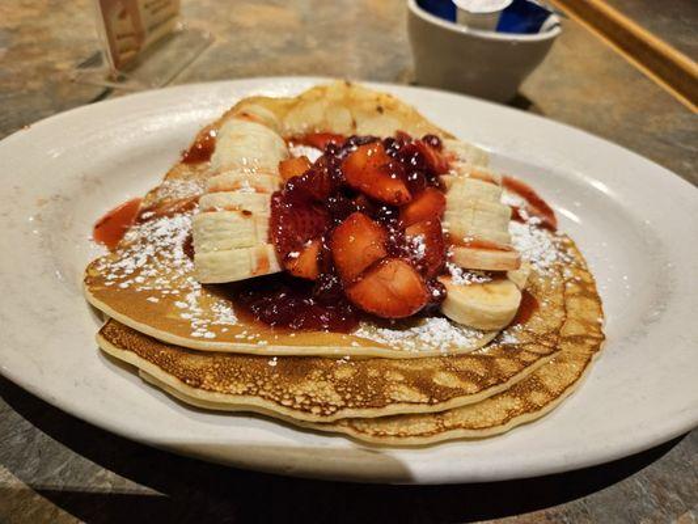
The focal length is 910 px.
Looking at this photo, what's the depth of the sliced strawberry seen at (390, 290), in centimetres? That's 34.7 cm.
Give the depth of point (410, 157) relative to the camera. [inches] About 15.4 in from the camera.
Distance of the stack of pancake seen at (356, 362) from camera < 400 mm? Yes.
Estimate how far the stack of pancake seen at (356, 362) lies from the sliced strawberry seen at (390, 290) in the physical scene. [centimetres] Around 3.0 cm, point to point.
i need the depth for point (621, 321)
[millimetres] Around 393 mm.
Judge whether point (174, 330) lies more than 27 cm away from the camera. Yes.
